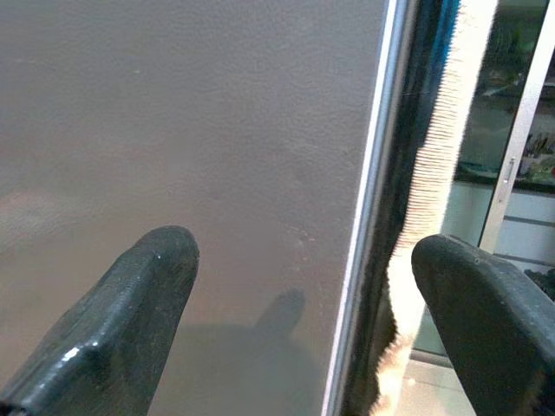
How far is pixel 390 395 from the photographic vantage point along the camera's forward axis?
0.19 metres

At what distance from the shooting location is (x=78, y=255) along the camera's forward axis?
219mm

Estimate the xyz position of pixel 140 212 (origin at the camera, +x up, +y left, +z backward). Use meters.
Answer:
(-0.002, 0.078, -0.199)

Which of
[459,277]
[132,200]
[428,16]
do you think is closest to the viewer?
[459,277]

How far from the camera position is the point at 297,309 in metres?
0.20

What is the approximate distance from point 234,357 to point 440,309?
159mm

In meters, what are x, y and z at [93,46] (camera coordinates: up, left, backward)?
(0.080, 0.092, -0.173)

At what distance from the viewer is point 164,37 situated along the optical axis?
0.16 metres

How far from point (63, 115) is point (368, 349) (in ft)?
0.67

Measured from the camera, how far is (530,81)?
107.8cm

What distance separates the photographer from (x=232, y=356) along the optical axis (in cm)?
21.8

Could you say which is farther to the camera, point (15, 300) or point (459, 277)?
point (15, 300)

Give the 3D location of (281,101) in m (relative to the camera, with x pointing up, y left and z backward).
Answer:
(0.050, -0.001, -0.164)

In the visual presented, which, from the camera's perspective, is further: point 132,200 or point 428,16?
point 132,200

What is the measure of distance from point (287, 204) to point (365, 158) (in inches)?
1.76

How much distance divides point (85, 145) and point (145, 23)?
7.3 cm

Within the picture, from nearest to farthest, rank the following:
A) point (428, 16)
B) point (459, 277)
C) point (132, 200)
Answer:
point (459, 277) → point (428, 16) → point (132, 200)

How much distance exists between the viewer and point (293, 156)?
171 mm

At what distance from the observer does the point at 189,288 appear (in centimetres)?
9.9

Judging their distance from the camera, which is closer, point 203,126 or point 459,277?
point 459,277

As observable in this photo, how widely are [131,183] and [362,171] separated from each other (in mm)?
123

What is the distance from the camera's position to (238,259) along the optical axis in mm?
196

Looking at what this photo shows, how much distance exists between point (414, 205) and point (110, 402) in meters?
0.14
